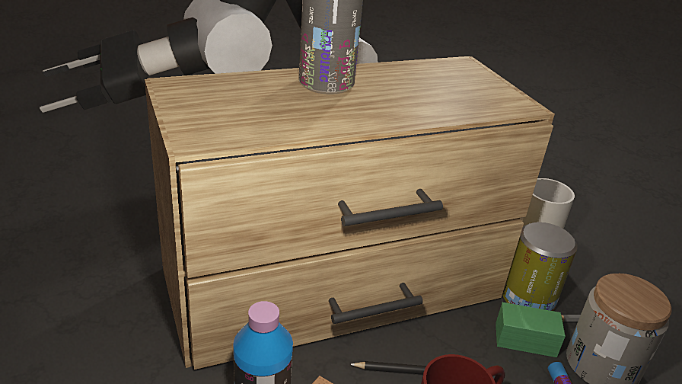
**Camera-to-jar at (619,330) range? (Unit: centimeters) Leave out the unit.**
68.1

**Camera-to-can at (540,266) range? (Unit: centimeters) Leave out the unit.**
78.2

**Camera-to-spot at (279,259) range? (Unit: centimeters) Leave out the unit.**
65.8

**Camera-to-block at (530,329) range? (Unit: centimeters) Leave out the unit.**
75.5

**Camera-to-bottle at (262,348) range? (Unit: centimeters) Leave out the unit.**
59.7

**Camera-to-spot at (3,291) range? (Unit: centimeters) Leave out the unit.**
78.8

